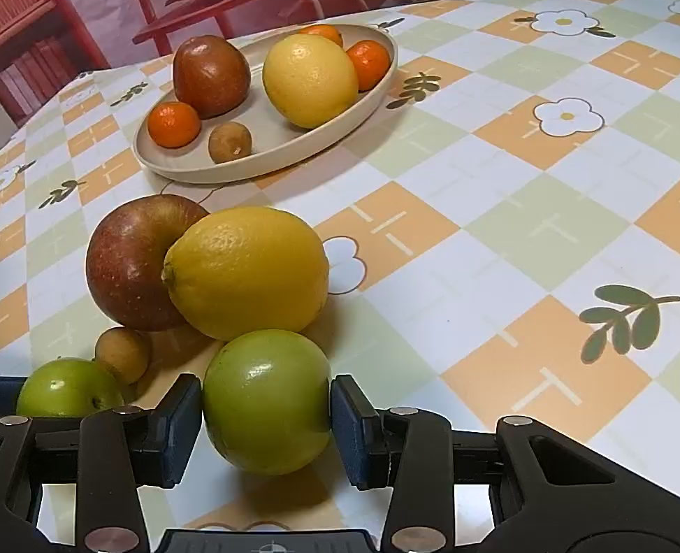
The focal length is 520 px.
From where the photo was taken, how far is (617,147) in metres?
0.237

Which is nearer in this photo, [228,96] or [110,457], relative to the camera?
[110,457]

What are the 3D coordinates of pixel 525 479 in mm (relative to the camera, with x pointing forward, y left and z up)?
(72, -29, -31)

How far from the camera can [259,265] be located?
184 mm

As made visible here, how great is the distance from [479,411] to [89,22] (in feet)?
3.026

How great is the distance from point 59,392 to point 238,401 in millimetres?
92

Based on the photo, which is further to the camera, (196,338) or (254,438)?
(196,338)

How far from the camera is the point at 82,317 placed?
27.0 cm

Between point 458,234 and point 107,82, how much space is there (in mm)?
531

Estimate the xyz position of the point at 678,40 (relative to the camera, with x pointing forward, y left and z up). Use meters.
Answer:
(0.290, -0.252, 0.164)

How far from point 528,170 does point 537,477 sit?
0.203 meters

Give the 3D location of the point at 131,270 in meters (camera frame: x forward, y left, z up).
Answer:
(0.205, 0.087, 0.002)

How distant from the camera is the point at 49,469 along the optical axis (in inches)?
3.21

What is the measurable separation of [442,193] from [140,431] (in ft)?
0.637

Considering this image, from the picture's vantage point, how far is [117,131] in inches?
17.46

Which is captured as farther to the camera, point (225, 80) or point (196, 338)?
point (225, 80)

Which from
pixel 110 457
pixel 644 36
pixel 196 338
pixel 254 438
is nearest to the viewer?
pixel 110 457

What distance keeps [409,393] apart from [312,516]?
5.5cm

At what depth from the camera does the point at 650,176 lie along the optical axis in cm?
21.8

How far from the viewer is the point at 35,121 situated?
577mm

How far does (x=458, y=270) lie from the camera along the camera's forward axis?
0.217m

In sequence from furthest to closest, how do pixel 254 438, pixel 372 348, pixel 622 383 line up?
pixel 372 348 → pixel 622 383 → pixel 254 438

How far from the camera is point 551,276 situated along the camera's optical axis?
0.657 feet
